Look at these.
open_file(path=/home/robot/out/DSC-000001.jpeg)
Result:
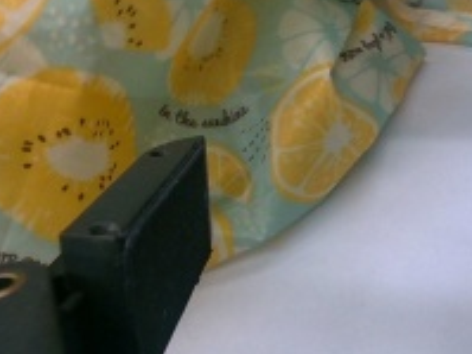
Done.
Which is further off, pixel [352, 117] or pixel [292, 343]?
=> pixel [352, 117]
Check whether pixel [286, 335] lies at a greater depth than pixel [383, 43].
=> nope
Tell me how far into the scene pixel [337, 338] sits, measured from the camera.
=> around 0.168m
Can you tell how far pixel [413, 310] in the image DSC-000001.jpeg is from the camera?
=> around 0.164m
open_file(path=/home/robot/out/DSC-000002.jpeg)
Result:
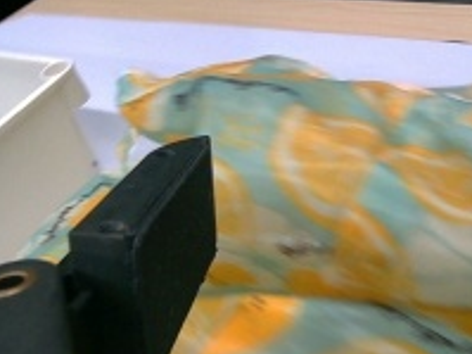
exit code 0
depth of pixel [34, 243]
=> around 0.337m
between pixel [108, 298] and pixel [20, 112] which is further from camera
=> pixel [20, 112]
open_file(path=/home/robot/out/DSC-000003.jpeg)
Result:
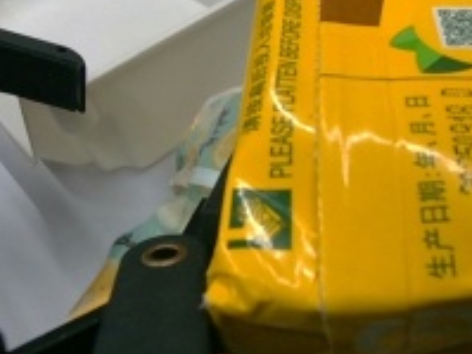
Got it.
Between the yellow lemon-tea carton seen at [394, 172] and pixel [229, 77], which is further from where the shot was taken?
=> pixel [229, 77]
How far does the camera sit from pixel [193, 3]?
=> around 0.438m
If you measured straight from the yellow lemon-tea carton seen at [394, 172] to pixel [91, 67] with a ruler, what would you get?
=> around 0.367m
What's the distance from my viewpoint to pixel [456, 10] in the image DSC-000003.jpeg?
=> around 0.083m
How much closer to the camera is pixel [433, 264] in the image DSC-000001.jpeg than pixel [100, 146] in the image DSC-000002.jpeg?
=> 0.228m
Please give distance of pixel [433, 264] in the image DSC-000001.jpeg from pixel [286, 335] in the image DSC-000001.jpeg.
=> around 0.055m
